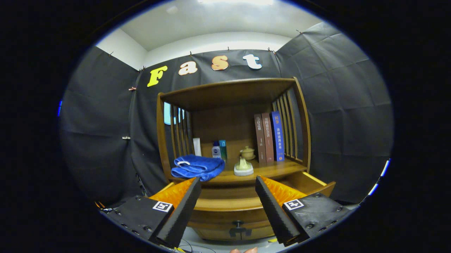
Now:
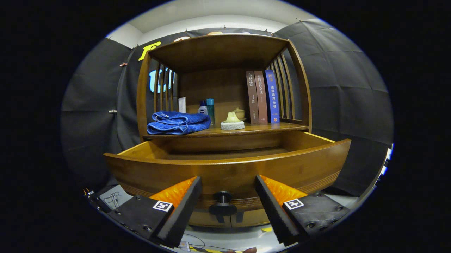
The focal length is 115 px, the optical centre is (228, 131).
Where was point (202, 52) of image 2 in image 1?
[212, 96]
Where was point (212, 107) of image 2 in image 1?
[224, 148]
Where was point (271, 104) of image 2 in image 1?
[277, 145]
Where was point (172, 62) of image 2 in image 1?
[183, 104]
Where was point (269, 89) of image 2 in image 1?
[275, 131]
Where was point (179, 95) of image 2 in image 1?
[193, 133]
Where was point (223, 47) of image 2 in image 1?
[231, 92]
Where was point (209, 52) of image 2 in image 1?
[218, 96]
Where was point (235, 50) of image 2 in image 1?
[243, 93]
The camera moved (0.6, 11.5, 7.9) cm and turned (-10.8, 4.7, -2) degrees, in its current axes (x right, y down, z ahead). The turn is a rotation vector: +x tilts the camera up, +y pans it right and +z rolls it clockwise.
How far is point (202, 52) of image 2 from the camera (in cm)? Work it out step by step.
Same point in image 1: (212, 96)
Lens distortion: too large to triangulate
Depth by eye ≈ 36.8 cm
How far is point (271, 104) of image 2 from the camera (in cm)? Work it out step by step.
Same point in image 1: (277, 145)
Lens distortion: too large to triangulate
Depth by eye ≈ 44.6 cm
